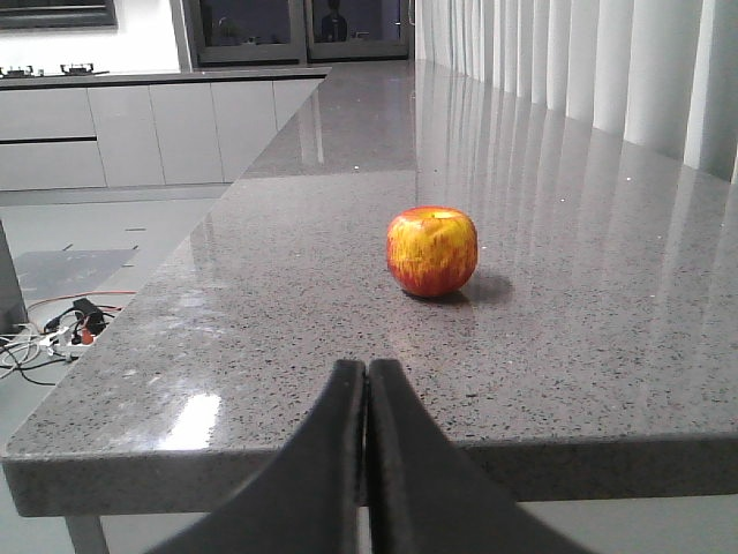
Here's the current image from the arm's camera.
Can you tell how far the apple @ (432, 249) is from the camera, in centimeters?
41.9 centimeters
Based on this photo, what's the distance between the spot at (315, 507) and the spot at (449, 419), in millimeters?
247 millimeters
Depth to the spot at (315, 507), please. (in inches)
2.7 inches
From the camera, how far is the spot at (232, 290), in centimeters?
48.2 centimeters
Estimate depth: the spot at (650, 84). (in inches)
37.0 inches
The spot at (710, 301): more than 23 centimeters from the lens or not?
Yep
